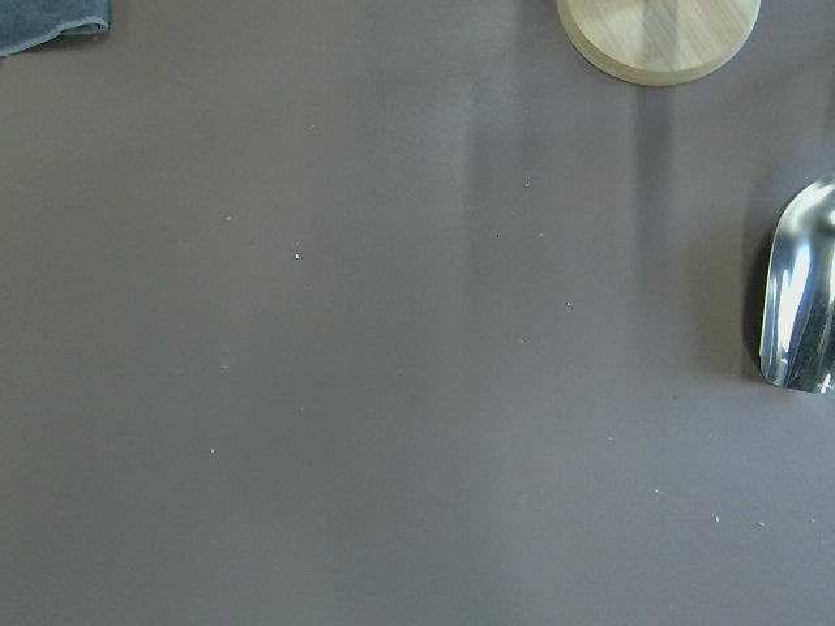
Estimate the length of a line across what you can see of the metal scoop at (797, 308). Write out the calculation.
Actual span ≈ 12.8 cm
Edges: (797, 196), (797, 389)
Span in the image = 389 - 196 = 193 px
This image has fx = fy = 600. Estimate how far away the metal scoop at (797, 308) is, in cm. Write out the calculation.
Distance = focal length * actual span / span in the image = 600 * 12.8 / 193 = 39.8 cm
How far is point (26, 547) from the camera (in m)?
0.434
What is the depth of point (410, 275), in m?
0.443
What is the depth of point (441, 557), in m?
0.415
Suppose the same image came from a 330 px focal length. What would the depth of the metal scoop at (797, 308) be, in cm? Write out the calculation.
Distance = focal length * actual span / span in the image = 330 * 12.8 / 193 = 21.9 cm
